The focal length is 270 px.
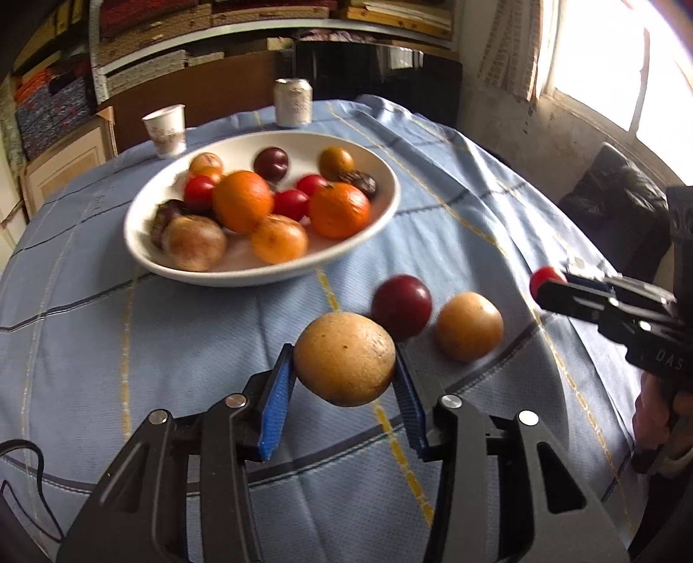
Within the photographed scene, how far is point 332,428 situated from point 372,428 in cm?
2.1

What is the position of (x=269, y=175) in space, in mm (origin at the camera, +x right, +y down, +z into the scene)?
(-72, -108, 241)

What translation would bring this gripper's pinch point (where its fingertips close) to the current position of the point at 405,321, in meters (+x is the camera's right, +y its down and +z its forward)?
(0.036, -0.014, 0.017)

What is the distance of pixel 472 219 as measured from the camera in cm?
24.6

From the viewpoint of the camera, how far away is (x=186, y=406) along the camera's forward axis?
124 mm

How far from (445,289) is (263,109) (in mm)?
528

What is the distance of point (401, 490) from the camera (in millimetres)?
104

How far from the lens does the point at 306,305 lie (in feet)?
0.578

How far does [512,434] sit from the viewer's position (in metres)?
0.062

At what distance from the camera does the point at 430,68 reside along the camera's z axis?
1.009 m

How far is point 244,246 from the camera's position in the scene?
0.611ft

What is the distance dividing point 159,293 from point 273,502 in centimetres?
16.6

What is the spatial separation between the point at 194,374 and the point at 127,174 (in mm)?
412

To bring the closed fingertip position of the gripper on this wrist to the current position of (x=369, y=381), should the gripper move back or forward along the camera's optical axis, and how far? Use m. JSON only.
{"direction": "back", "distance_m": 0.033}

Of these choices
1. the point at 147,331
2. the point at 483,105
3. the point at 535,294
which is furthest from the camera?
the point at 483,105

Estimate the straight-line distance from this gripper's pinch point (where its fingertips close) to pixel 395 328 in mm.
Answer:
38

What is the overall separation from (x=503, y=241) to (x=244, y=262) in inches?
8.87

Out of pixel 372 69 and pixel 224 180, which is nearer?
pixel 224 180

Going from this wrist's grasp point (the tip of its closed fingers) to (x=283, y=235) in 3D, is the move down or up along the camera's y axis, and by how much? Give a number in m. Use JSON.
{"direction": "up", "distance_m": 0.066}

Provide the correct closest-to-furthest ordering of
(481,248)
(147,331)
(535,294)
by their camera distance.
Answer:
(535,294)
(147,331)
(481,248)

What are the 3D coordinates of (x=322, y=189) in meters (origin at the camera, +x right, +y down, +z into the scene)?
(-0.015, -0.070, 0.186)

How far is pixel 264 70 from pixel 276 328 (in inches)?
49.29

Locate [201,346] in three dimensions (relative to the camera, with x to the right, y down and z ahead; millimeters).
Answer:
(-89, 39, 149)

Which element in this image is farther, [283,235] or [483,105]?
[483,105]

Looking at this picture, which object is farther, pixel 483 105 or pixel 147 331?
pixel 483 105

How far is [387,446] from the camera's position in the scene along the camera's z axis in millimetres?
120

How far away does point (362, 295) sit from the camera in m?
0.185
